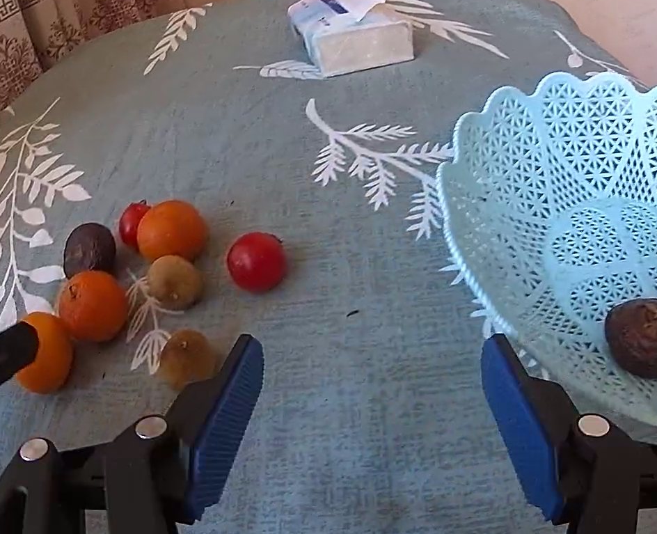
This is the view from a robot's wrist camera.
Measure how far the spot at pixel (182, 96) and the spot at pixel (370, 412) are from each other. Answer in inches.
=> The distance is about 13.3 inches.
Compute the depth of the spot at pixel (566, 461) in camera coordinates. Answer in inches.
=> Close to 2.6 inches.
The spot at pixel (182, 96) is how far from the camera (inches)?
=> Its depth is about 14.5 inches.
